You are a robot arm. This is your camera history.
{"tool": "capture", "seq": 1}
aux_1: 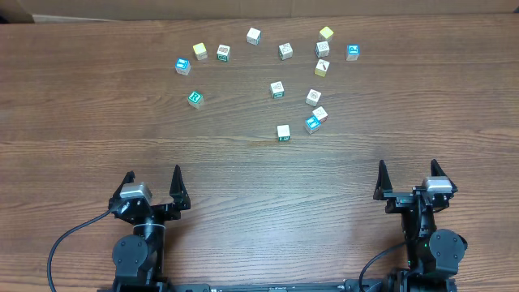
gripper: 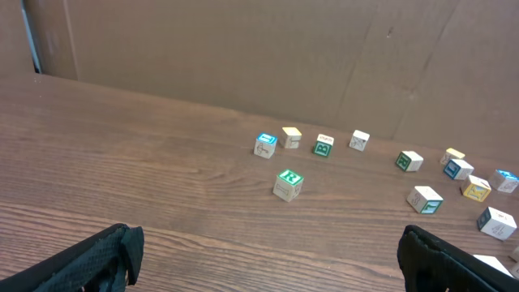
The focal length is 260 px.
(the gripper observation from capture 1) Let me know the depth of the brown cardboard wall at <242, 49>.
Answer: Approx. 561 millimetres.
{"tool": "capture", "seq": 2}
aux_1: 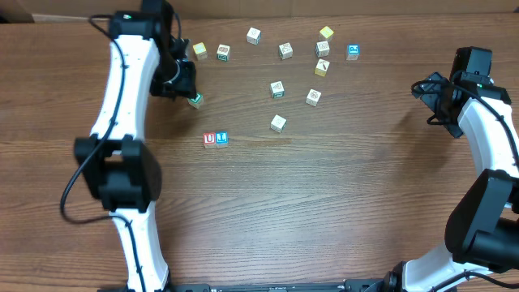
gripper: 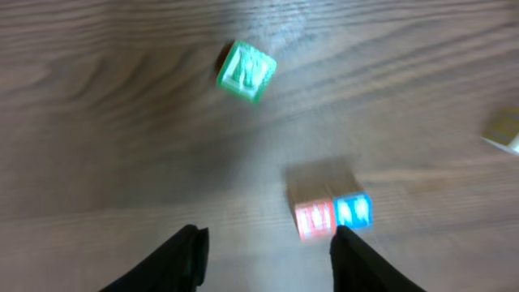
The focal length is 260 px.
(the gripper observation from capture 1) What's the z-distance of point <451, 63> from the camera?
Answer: Approx. 533 millimetres.
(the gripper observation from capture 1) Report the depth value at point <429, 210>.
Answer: Approx. 399 millimetres.
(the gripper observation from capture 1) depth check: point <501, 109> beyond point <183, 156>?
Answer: Yes.
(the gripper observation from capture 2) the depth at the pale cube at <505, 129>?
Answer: Approx. 214 millimetres.
